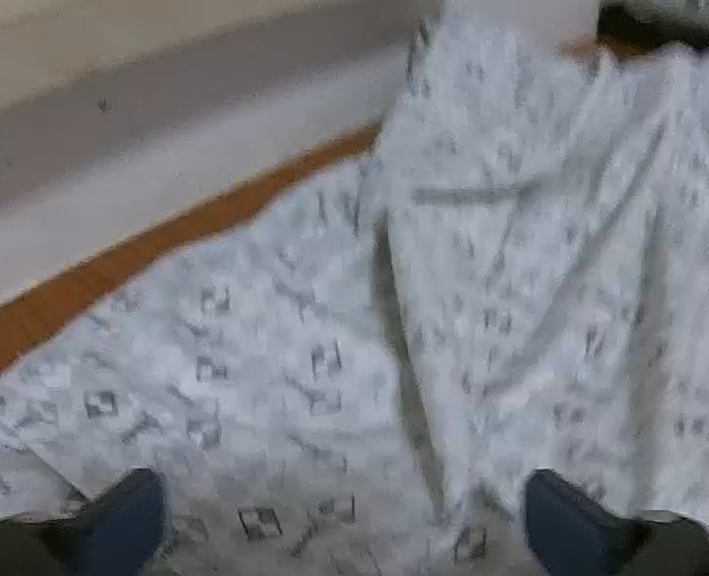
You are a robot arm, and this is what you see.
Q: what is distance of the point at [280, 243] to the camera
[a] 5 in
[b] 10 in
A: b
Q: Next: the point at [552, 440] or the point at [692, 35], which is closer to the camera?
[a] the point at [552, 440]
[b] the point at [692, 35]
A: a
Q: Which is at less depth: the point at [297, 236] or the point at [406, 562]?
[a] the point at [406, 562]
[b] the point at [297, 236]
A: a
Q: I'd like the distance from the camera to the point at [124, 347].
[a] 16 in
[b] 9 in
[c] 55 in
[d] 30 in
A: b
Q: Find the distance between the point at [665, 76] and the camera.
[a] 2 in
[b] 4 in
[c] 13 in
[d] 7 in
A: c
